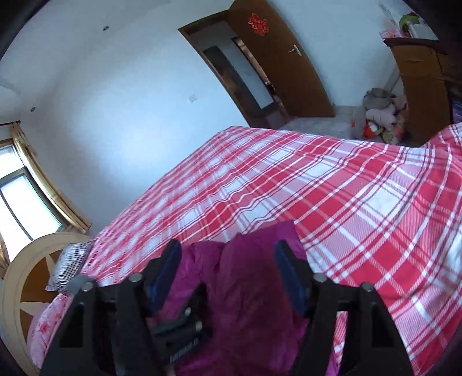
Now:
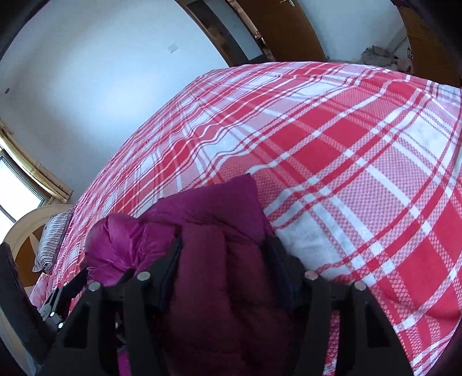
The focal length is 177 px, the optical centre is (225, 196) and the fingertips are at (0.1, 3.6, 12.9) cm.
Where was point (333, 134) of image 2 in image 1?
[323, 208]
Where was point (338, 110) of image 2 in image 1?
[329, 190]
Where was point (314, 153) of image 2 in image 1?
[312, 220]
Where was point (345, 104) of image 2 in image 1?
[334, 185]
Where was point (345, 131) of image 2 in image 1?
[330, 206]
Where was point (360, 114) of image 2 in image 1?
[342, 193]
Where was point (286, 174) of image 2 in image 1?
[296, 232]
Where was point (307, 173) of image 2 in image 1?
[307, 232]
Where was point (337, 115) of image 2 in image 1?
[328, 194]
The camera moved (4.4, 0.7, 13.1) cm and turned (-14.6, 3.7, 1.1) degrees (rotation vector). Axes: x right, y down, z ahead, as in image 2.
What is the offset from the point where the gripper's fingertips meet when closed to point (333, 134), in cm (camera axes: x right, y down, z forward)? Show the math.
Match in image 1: (323, 208)
Lens distortion: too large to triangulate
Estimated depth ≈ 14.4 cm
Right of the camera ≈ 10.7 cm
Down from the camera ≈ -6.3 cm
Offset = (right, down, depth) - fingertips = (10.7, -6.3, 14.4) - (0.1, 3.6, 12.9) = (10.6, -9.9, 1.5) cm
Between the fingers? no
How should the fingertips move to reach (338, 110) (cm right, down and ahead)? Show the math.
Match in image 1: (329, 190)
Lens distortion: too large to triangulate
Estimated depth ≈ 15.9 cm
Right of the camera ≈ 13.4 cm
Down from the camera ≈ -10.3 cm
Offset = (right, down, depth) - fingertips = (13.4, -10.3, 15.9) - (0.1, 3.6, 12.9) = (13.3, -13.9, 3.0) cm
Between the fingers? no
